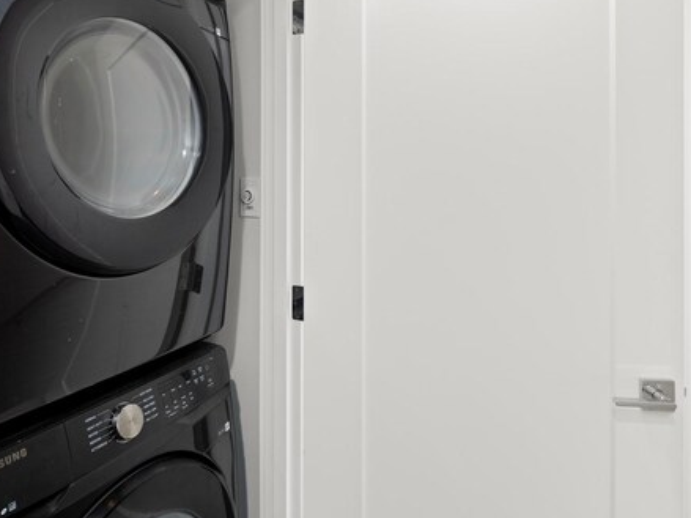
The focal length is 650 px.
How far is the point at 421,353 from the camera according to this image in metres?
1.52

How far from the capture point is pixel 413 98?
4.91ft

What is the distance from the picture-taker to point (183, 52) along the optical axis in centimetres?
112

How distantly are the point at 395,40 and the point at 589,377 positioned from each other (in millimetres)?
878

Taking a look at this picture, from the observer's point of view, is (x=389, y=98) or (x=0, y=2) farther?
(x=389, y=98)

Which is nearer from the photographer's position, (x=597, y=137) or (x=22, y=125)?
(x=22, y=125)

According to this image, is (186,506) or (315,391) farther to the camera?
(315,391)

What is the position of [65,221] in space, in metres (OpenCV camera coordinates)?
(-0.36, -0.05, 0.83)

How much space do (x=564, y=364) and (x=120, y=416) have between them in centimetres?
96

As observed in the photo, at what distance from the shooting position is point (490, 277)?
1479 mm

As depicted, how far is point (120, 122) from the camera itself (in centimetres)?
100

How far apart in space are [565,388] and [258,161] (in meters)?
0.87

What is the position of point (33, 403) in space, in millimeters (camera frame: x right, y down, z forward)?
(-406, 188, 831)

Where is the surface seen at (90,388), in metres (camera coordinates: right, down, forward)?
(-0.41, 0.21, 1.02)

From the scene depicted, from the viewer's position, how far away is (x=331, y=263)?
5.08 ft

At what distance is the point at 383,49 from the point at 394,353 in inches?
27.9

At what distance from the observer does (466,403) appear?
4.92ft

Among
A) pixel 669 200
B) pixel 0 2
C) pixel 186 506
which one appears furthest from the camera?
pixel 669 200

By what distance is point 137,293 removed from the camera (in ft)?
3.37

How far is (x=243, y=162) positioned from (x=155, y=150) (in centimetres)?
47

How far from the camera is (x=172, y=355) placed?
1283mm

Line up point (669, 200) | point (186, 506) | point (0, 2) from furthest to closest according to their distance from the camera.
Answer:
point (669, 200), point (186, 506), point (0, 2)

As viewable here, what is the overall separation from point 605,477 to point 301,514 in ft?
2.33
